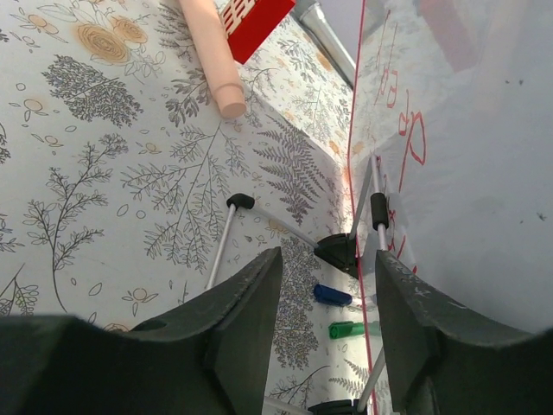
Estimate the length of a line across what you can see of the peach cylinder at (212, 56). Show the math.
Actual span ≈ 3.0 cm
Endpoints: (200, 61), (230, 51)
Span in pixels = sqrt((230 - 200)^2 + (61 - 51)^2) = 32 px
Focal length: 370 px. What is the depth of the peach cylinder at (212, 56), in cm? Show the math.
Depth = focal length * actual span / span in pixels = 370 * 3.0 / 32 = 34.7 cm
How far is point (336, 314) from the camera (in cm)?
33.6
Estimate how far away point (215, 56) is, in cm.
36.1
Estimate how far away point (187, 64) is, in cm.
36.4
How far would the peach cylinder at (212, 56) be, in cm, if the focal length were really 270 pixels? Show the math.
Depth = focal length * actual span / span in pixels = 270 * 3.0 / 32 = 25.3 cm
